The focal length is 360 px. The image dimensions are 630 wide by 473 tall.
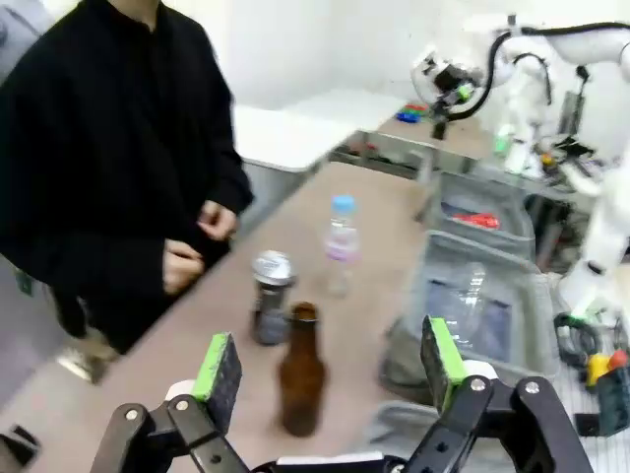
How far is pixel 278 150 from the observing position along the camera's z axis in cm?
117.1

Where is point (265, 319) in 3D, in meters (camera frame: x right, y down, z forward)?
(-0.068, 0.104, 0.470)

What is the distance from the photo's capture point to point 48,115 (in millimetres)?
336

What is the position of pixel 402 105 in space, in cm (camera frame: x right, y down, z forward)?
(62.6, -98.4, 240.3)

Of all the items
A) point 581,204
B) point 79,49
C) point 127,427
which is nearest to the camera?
point 127,427

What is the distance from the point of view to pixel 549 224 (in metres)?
1.747

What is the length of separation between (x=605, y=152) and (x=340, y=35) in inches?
104.21

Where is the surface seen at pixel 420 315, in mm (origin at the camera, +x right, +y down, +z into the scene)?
(170, 119, 552)

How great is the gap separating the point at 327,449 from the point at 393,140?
293.9 centimetres

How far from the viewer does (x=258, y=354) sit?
48.4cm

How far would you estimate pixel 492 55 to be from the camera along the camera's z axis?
2.182ft

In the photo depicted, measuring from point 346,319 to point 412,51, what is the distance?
2.903 m

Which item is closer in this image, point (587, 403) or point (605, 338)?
point (587, 403)

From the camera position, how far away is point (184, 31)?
0.499 meters

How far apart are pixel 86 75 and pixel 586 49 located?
90.8cm

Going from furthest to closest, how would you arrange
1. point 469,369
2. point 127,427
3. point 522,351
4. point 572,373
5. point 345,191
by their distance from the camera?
point 345,191 → point 572,373 → point 522,351 → point 469,369 → point 127,427

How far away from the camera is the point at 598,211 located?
26.67 inches

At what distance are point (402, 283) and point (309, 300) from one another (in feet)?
0.581

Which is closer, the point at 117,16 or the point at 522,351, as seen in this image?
the point at 117,16

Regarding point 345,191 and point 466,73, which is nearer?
point 466,73

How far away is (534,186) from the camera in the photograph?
1586mm

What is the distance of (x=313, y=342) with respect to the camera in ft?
0.992

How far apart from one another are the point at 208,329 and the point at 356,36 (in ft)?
10.071
